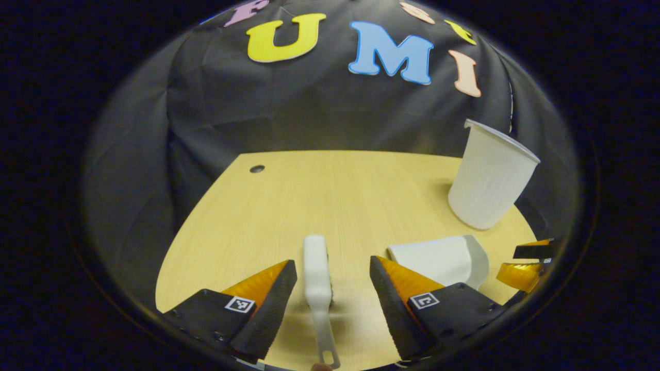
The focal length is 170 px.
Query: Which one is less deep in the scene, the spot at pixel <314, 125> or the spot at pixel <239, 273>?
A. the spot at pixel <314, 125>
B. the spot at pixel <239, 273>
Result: B. the spot at pixel <239, 273>
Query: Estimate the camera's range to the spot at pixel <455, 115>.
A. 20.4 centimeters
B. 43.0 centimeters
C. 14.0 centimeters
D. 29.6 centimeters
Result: B. 43.0 centimeters
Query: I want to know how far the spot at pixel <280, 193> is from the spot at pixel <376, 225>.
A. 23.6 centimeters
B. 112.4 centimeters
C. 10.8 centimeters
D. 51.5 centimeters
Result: A. 23.6 centimeters
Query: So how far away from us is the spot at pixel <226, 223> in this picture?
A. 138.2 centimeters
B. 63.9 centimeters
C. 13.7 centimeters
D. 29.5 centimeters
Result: D. 29.5 centimeters
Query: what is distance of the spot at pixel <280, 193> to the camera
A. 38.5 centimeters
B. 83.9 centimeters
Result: A. 38.5 centimeters
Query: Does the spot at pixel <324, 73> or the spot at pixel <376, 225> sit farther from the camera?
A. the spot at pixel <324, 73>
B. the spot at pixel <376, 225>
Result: A. the spot at pixel <324, 73>
